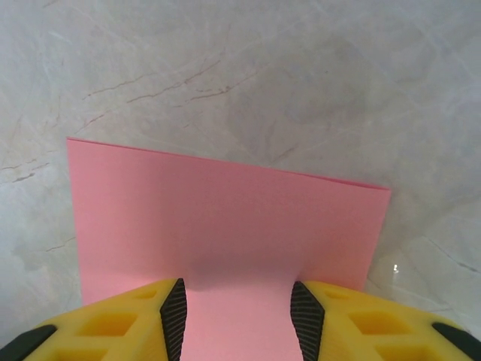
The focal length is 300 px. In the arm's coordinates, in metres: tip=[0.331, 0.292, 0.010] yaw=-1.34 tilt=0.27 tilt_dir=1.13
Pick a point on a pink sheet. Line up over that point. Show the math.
Pink sheet: pixel (241, 229)
Spot straight below the gripper: (243, 288)
Gap right in the picture ≈ 0.000 m
Gap up in the picture ≈ 0.022 m
Picture right, in the arm's axes = (cos(yaw), sin(yaw)) = (cos(-1.34), sin(-1.34)) = (0.229, -0.973)
Picture up, in the arm's axes = (-sin(yaw), cos(yaw)) = (0.973, 0.229)
Move = gap right · picture right + gap up · picture up = 0.000 · (0.229, -0.973) + 0.022 · (0.973, 0.229) = (0.021, 0.005) m
Target = tip + move = (0.331, 0.292) + (0.021, 0.005) = (0.352, 0.297) m
Distance to move = √(0.021² + 0.005²) = 0.022 m
Lined up before the move (within 0.02 m)? 0.022 ≥ 0.02, so no
